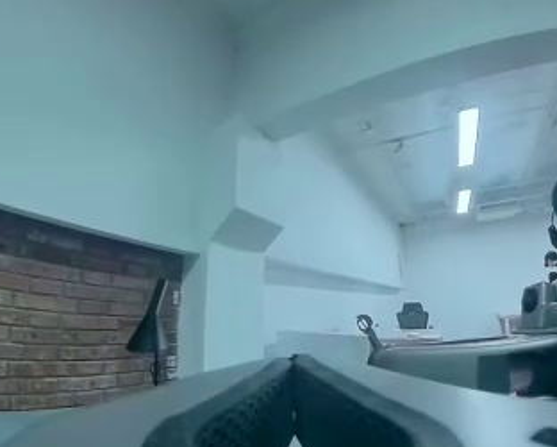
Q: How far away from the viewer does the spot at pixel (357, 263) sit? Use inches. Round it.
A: 119
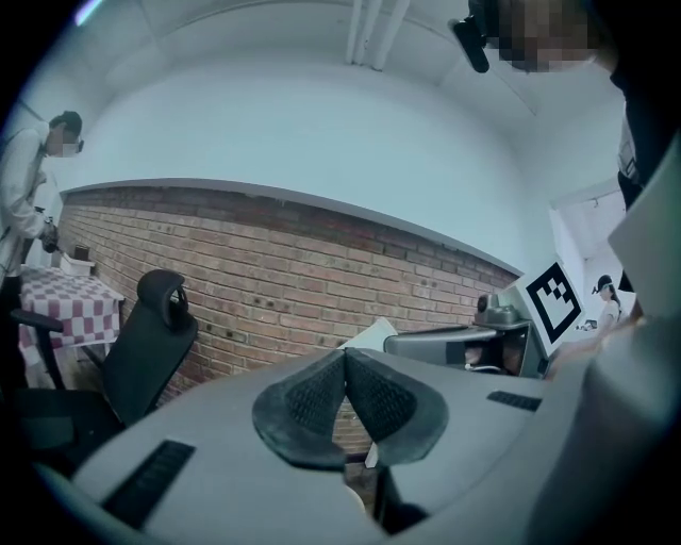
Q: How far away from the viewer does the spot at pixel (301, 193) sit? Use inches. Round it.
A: 23
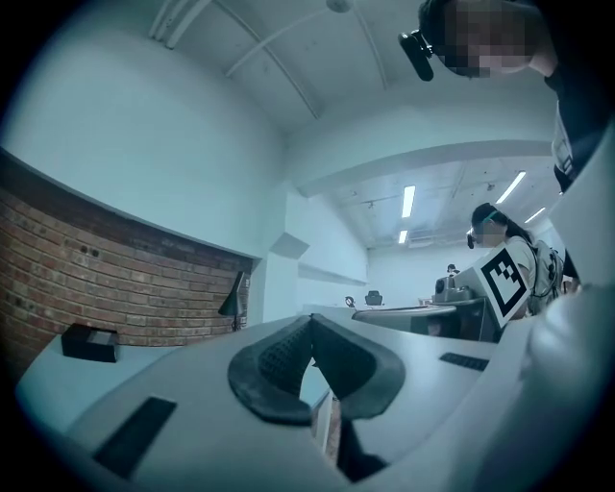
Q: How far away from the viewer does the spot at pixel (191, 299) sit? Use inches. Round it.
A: 29
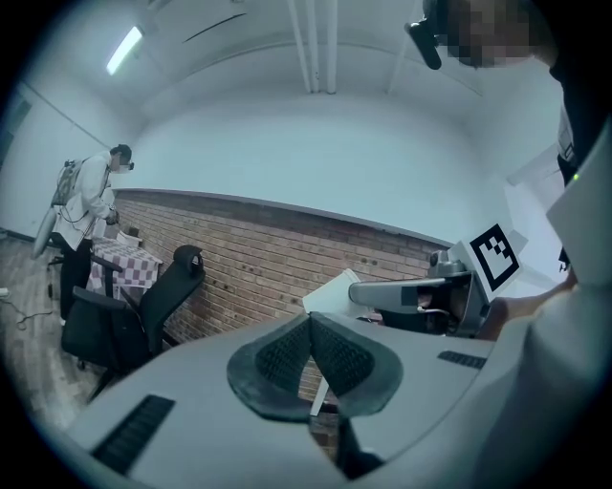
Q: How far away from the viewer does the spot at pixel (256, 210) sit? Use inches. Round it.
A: 40
